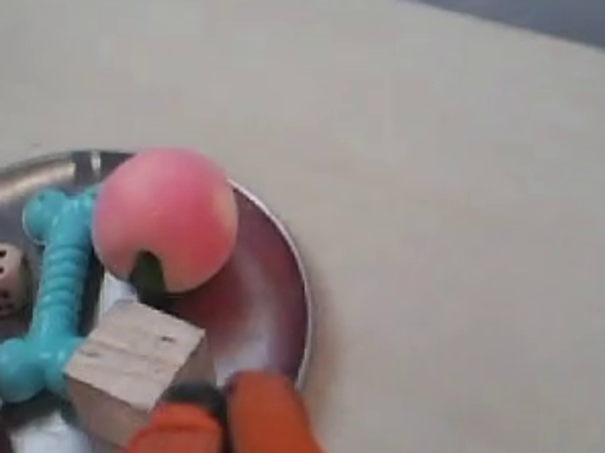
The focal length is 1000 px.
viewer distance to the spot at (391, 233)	58.2 centimetres
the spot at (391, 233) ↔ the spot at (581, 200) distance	11.0 centimetres
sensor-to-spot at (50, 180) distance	61.6 centimetres
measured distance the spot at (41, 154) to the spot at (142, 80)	9.4 centimetres
